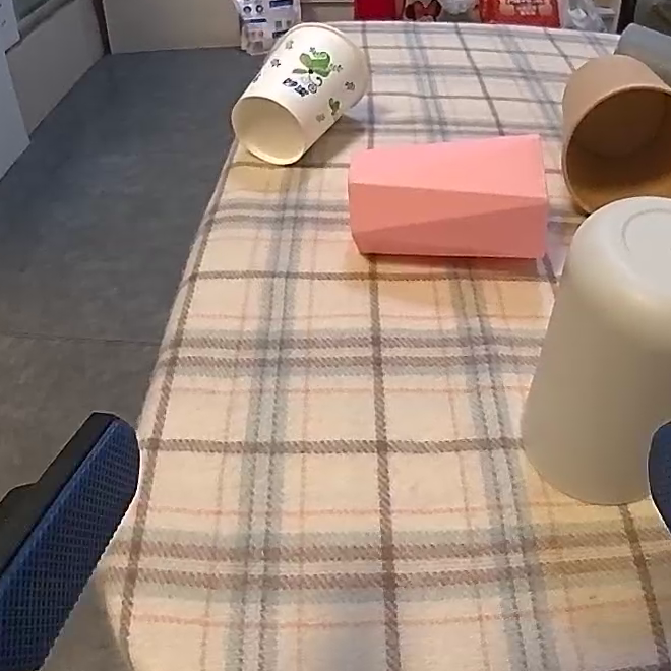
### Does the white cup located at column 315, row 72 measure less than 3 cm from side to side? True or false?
false

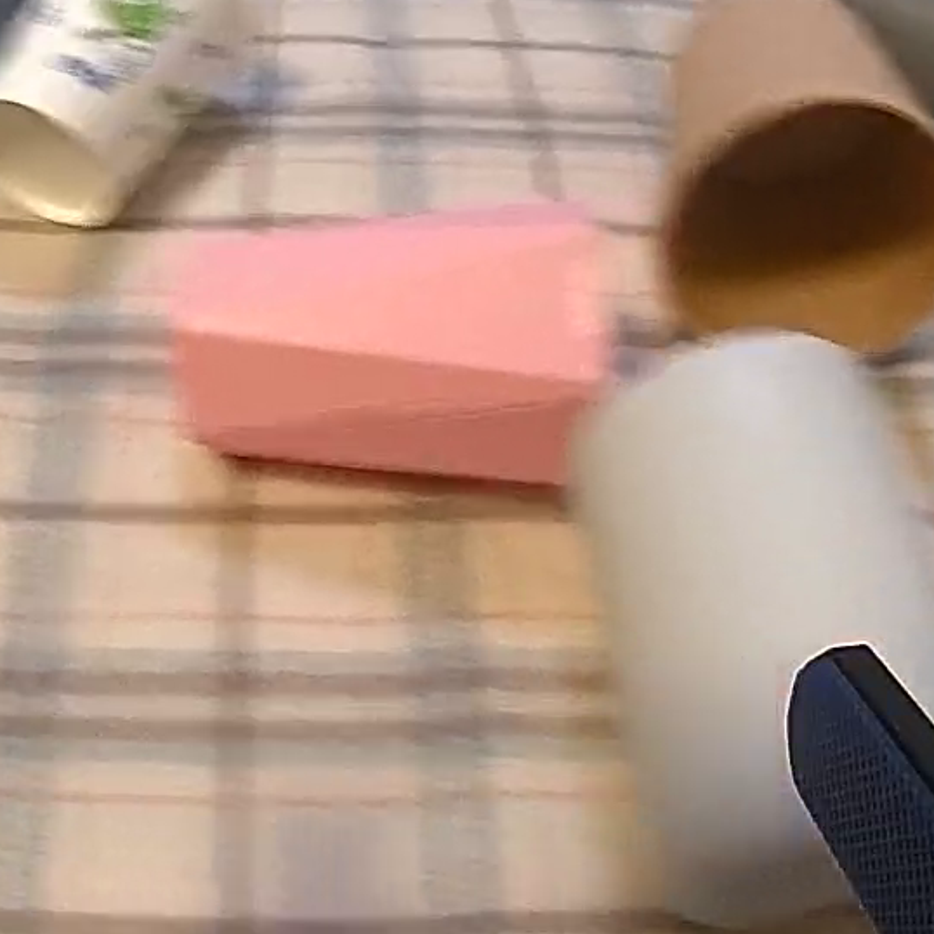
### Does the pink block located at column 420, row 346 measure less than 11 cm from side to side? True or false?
true

